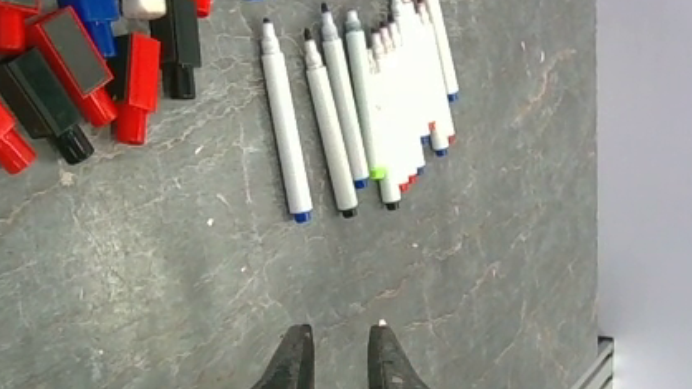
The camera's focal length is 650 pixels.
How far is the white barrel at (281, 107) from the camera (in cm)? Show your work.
Physical size ≈ 8.3 cm
Edges: (265, 20), (303, 220)
Size in the image = √((303 - 265)² + (220 - 20)²) = 204 px
Depth = focal length · physical size / size in the image = 650 · 8.3 / 204 = 26.4 cm
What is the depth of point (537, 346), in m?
0.570
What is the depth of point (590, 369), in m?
0.721
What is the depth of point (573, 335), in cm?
66.7
